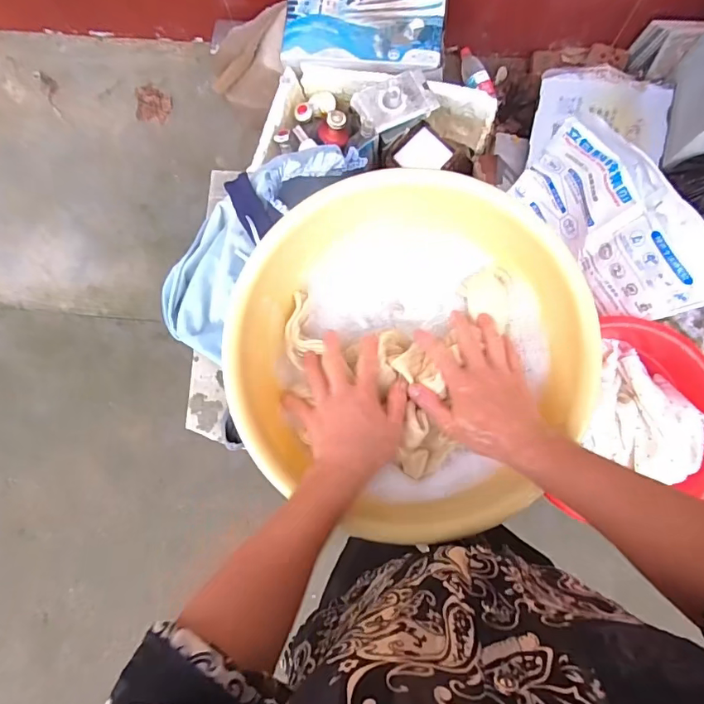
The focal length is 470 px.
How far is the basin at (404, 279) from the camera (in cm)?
53.8
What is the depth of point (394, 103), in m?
1.182
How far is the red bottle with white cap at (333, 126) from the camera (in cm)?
123.9
